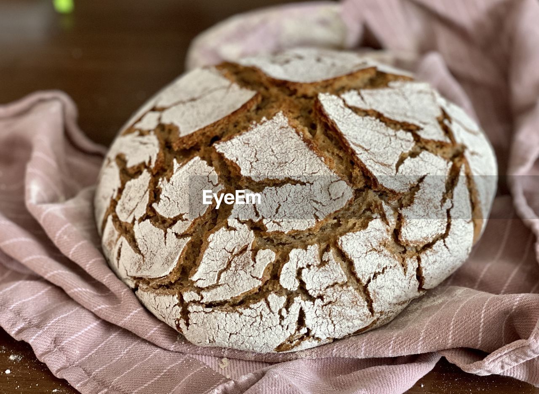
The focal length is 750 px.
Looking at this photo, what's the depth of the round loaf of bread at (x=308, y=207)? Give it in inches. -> approximately 17.4 inches
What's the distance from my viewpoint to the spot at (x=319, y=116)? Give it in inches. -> approximately 18.4 inches
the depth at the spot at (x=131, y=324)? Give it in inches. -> approximately 18.1 inches
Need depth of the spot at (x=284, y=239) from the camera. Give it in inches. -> approximately 17.3 inches
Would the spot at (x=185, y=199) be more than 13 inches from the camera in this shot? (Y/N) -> Y
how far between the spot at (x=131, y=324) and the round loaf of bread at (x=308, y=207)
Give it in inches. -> approximately 5.2 inches
